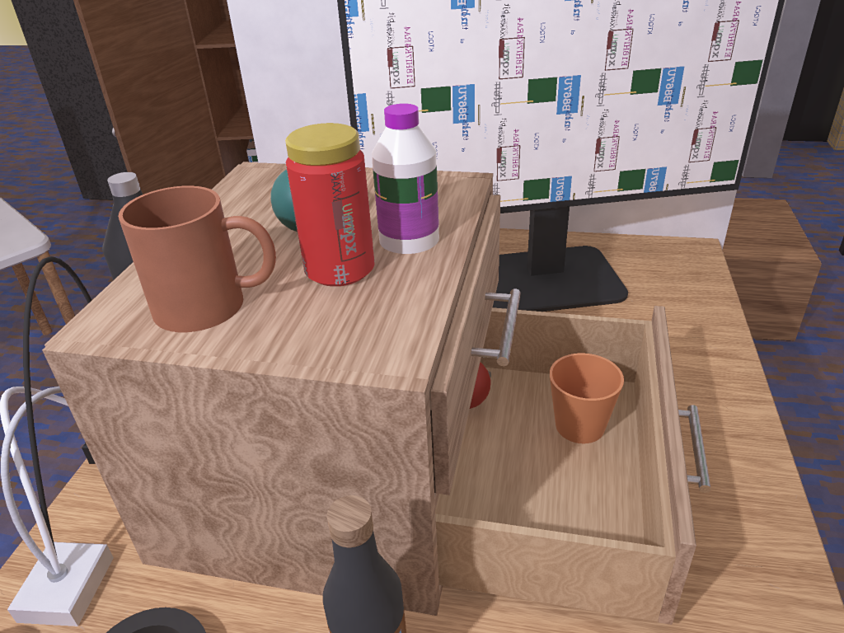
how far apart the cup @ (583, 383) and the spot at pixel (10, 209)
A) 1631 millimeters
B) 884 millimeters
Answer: A
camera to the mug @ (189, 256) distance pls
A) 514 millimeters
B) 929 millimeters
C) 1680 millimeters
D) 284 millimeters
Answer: A
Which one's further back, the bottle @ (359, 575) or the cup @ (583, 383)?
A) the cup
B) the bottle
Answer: A
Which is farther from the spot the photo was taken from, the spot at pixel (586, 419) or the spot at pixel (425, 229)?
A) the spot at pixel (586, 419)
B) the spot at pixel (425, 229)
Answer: A
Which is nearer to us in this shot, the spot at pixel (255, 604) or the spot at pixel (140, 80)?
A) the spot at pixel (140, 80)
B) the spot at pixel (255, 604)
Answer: B
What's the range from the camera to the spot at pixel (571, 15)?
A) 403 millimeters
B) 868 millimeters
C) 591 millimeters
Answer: B
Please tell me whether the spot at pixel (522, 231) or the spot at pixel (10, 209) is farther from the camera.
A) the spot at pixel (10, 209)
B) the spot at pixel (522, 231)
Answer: A
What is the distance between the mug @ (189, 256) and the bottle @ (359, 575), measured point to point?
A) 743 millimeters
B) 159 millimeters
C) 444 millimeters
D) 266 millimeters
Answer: D
